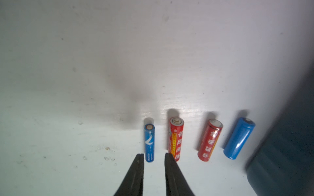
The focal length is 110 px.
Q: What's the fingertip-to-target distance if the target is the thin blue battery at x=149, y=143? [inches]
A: about 0.6 inches
